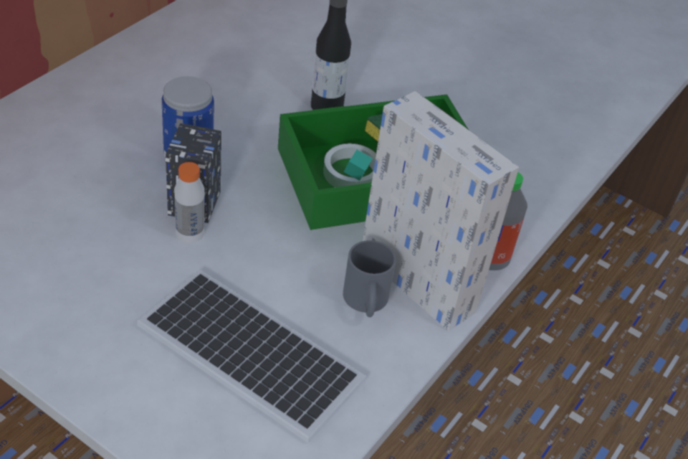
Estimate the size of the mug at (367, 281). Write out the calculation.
True span ≈ 10.4 cm
Edge pixels: (362, 311), (375, 241)
Span in pixels = √((375 - 362)² + (311 - 241)²) = 71 px
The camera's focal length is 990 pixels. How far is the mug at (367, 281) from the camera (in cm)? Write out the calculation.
Depth = focal length × true span / span in pixels = 990 × 10.4 / 71 = 145.0 cm
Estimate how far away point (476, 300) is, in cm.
143.8
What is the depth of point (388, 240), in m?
1.456
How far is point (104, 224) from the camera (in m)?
1.522
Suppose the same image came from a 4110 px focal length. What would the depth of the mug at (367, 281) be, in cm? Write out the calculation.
Depth = focal length × true span / span in pixels = 4110 × 10.4 / 71 = 602.0 cm
